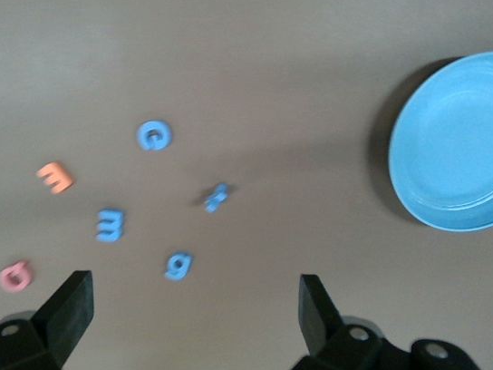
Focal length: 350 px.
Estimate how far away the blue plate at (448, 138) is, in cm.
39.3
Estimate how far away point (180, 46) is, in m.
0.357
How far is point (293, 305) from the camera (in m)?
0.446
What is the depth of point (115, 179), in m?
0.389
